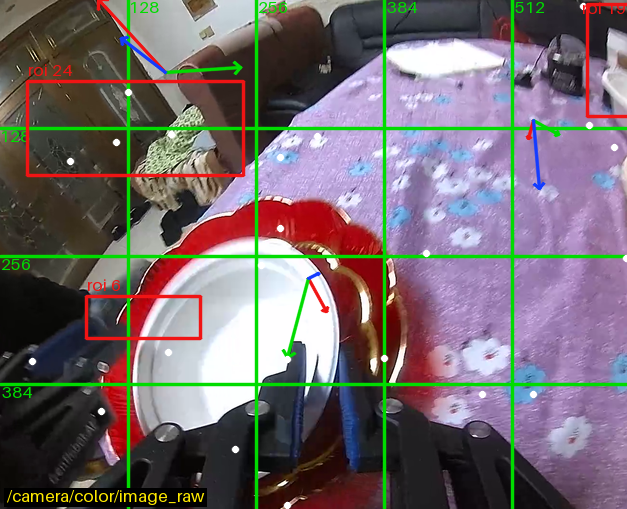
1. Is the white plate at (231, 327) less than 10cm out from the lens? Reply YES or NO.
NO
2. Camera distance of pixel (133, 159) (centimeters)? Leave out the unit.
253.2
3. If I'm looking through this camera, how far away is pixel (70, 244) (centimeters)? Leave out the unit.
212.0
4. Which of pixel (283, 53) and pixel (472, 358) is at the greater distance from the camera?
pixel (283, 53)
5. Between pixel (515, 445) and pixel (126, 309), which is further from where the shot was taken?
pixel (126, 309)
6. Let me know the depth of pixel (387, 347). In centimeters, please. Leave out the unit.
12.1
